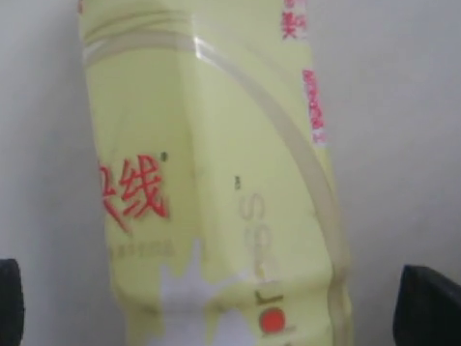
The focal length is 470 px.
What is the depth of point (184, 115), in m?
0.10
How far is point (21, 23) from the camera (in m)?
0.18
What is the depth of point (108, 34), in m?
0.11
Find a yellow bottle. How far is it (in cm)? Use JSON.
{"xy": [226, 243], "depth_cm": 10.2}
